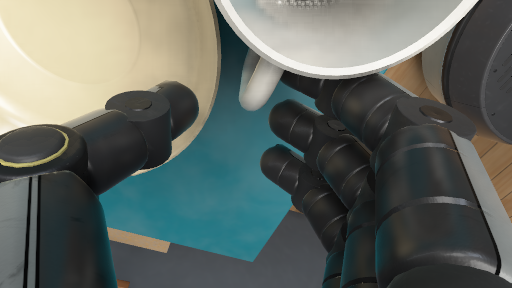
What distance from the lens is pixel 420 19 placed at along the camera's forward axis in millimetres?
101

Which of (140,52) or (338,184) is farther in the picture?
(140,52)

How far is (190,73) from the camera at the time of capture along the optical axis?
0.195 metres

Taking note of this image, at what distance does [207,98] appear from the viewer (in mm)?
178

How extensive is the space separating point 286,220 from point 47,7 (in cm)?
130.4

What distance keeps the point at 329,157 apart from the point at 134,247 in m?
1.051

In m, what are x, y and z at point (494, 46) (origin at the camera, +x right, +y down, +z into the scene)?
(0.535, -0.219, 0.669)

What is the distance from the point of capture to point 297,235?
1337 mm

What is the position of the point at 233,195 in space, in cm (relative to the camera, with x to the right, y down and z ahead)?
(-2.2, 5.0, 28.9)

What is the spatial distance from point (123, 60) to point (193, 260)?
98.7 cm

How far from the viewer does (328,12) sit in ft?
0.505

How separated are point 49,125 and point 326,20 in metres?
0.125

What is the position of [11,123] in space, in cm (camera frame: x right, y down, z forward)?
(-17.5, -1.5, 21.3)

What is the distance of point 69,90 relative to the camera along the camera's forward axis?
0.215 m

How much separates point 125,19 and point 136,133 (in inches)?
4.29

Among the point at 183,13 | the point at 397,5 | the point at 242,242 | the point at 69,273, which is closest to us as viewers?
the point at 69,273

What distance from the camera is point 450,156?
0.070 meters

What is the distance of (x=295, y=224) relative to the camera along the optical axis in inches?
54.47

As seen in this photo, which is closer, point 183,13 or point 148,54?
point 183,13

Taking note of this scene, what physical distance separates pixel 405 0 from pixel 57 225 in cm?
13.7

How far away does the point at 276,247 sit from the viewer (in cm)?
124.2

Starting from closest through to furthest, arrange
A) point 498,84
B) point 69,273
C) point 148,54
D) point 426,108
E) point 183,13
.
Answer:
point 69,273, point 426,108, point 183,13, point 148,54, point 498,84

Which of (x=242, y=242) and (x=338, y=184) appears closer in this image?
(x=338, y=184)
